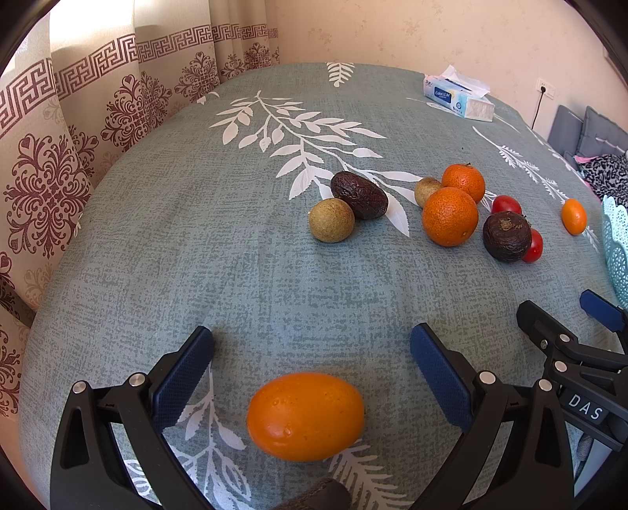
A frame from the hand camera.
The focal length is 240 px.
Operator: How far is pixel (276, 126) from the oval orange fruit at (306, 416)?
A) 28 cm B) 57 cm C) 14 cm D) 7 cm
Robot: A
Operator: Let me know the depth of the oval orange fruit at (306, 416).
A) 7 cm B) 20 cm C) 10 cm D) 14 cm
Robot: A
Operator: For this photo, is pixel (276, 126) or pixel (225, 249) closer to the camera?
A) pixel (276, 126) B) pixel (225, 249)
Robot: B
Operator: How far would I have to move to get from pixel (298, 110) to pixel (334, 265) in a straight line?
A) 36 cm B) 51 cm C) 18 cm D) 25 cm
Robot: D
Operator: depth from camera for pixel (298, 110)
A) 69 cm B) 18 cm C) 28 cm D) 44 cm
Robot: C
Operator: Need to know the nearer one: pixel (286, 386) or pixel (364, 330).
A) pixel (286, 386) B) pixel (364, 330)
Robot: A
Operator: How far is pixel (334, 265) from where the picture was taken?
A) 14 cm B) 27 cm
Robot: A
Operator: Pixel (245, 412) closer than 12 cm to the lens?
A) No B) Yes
Robot: B
